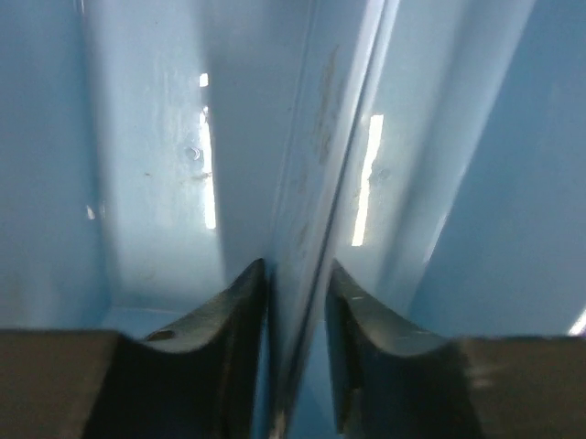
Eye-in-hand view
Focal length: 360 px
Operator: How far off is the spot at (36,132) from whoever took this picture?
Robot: 4.8 in
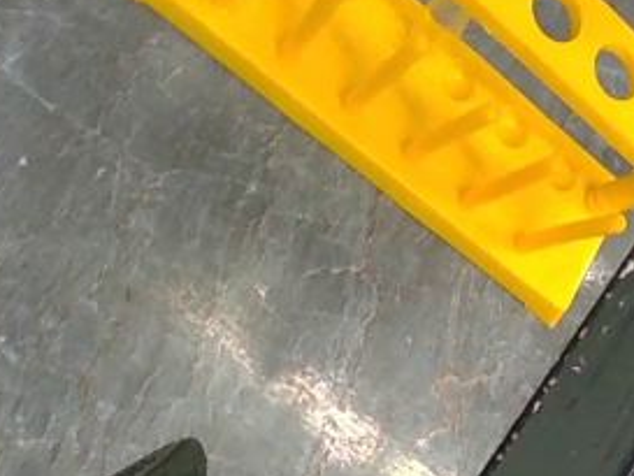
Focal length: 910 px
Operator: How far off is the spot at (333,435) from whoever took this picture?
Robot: 14.5 in
